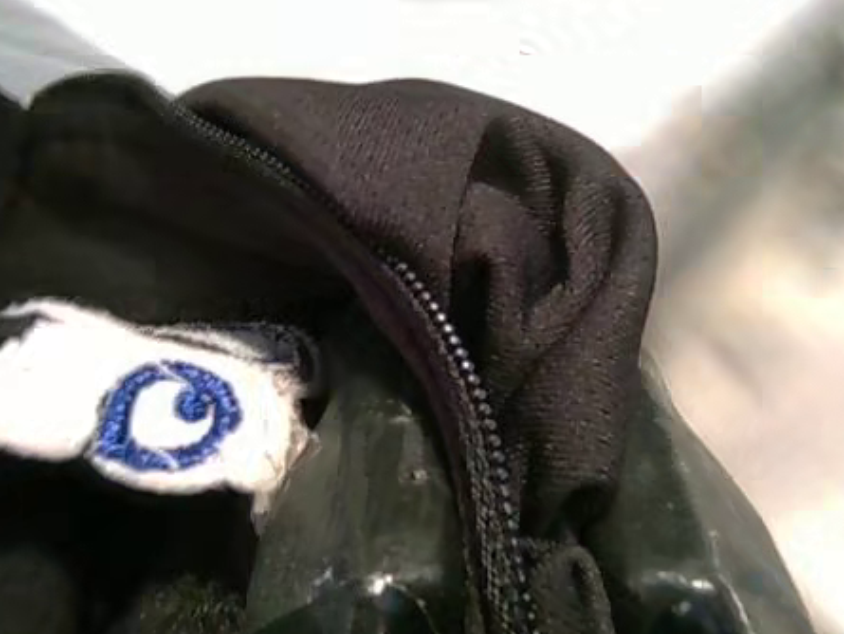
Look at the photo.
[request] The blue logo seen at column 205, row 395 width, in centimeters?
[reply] 1.3 centimeters.
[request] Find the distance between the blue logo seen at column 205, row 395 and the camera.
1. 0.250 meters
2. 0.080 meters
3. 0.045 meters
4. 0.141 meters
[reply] 2.
